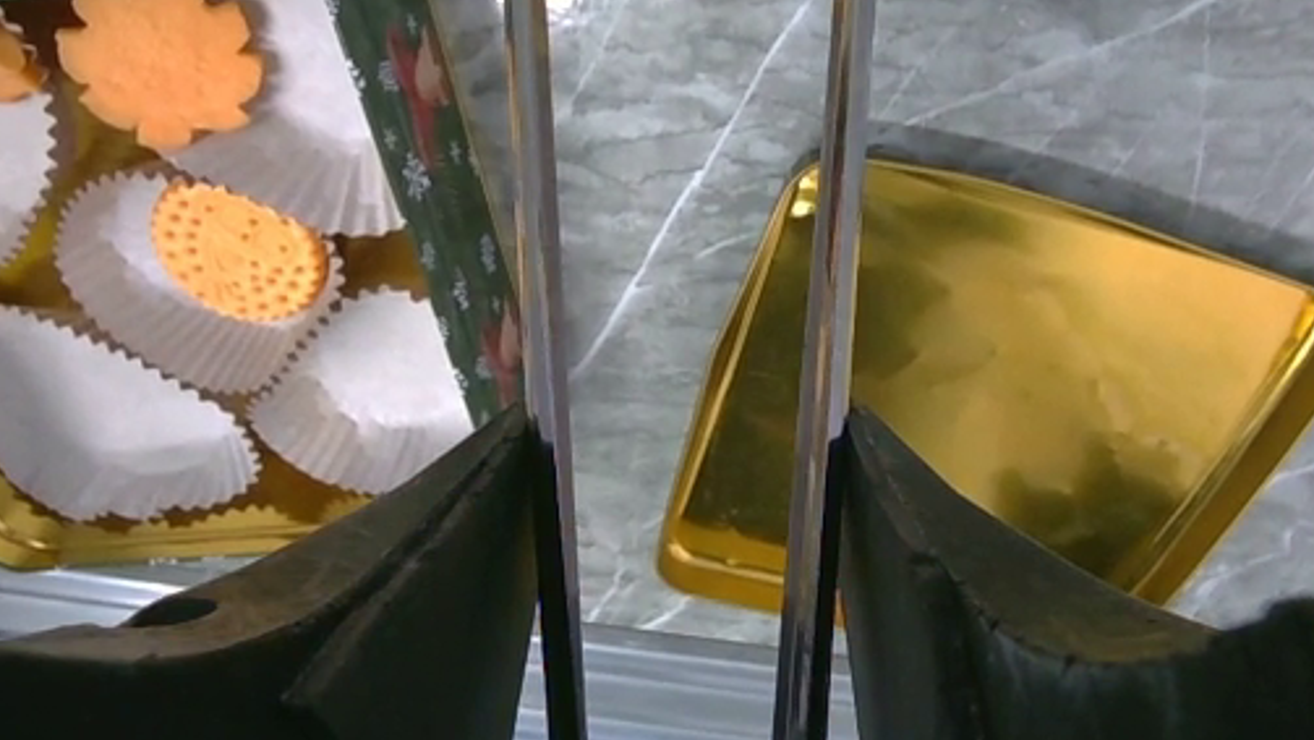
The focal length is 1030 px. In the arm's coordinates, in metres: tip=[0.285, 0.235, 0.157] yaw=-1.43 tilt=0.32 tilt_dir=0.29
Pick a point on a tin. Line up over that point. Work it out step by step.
Tin: pixel (432, 71)
Spot straight below the gripper: (738, 80)
Error right in the picture ≈ -0.077 m
Error up in the picture ≈ 0.007 m
Picture right, in the arm's axes = (cos(yaw), sin(yaw)) = (cos(-1.43), sin(-1.43)) = (0.140, -0.990)
Picture up, in the arm's axes = (-sin(yaw), cos(yaw)) = (0.990, 0.140)
Move = error right * picture right + error up * picture up = -0.077 * (0.140, -0.990) + 0.007 * (0.990, 0.140) = (-0.004, 0.077) m
Target = tip + move = (0.285, 0.235) + (-0.004, 0.077) = (0.281, 0.312) m
Length of the move = sqrt((-0.004)^2 + 0.077^2) = 0.077 m
Lined up before moving (within 0.02 m)? 0.077 >= 0.02, so no
